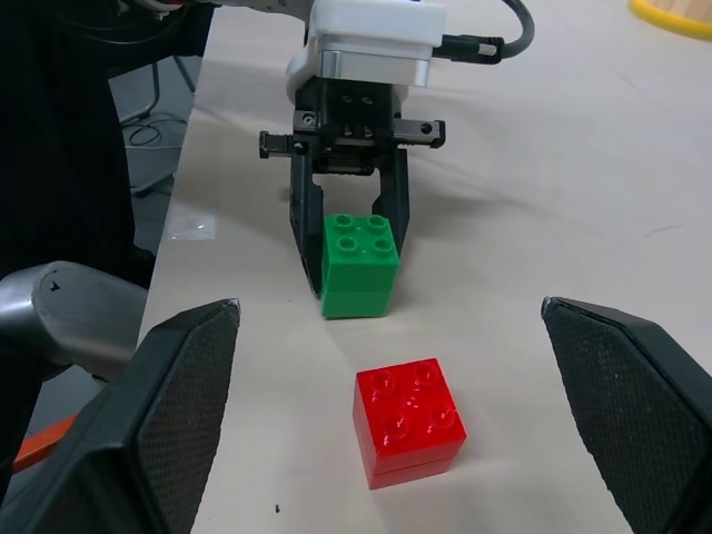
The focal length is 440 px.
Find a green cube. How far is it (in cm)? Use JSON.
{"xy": [359, 265], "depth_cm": 17.9}
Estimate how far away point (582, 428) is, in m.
0.086
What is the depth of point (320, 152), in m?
0.216
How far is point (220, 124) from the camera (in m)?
0.313
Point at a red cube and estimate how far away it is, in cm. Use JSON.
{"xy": [411, 421], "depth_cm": 14.0}
